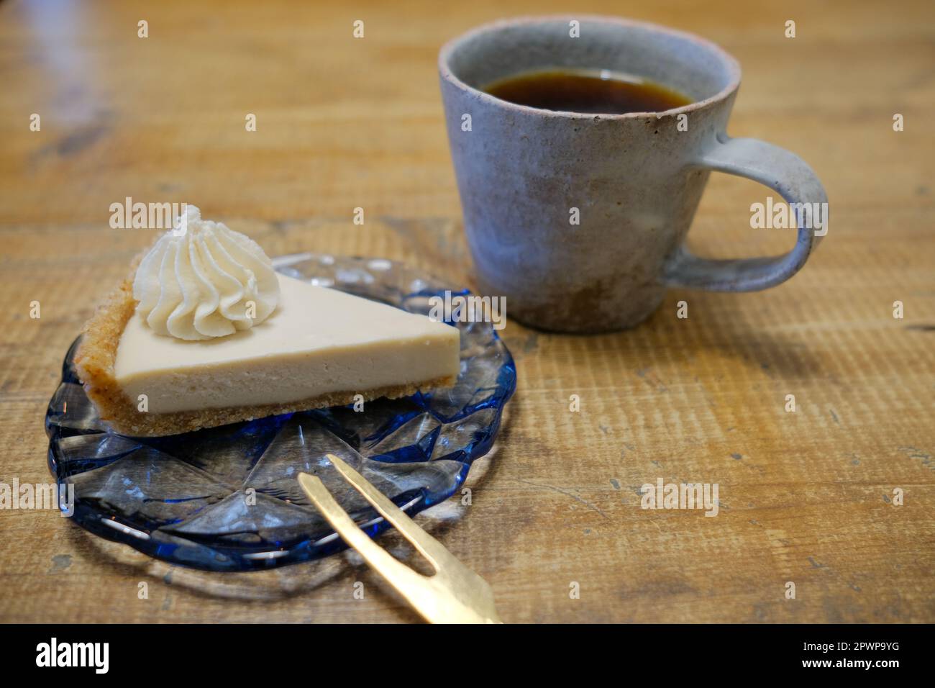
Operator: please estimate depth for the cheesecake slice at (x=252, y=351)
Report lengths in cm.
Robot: About 37.7 centimetres.
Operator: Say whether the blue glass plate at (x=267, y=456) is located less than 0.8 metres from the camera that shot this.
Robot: yes
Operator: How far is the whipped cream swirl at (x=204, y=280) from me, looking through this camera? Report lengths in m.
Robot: The whipped cream swirl at (x=204, y=280) sits about 0.378 metres away.
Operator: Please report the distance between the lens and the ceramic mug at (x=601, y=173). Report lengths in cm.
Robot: I'd estimate 38.5 centimetres.
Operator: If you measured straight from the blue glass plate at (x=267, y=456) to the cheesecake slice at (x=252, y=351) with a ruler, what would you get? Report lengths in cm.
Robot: They're about 3.3 centimetres apart.
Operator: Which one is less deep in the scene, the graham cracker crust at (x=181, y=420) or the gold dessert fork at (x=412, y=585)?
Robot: It's the gold dessert fork.
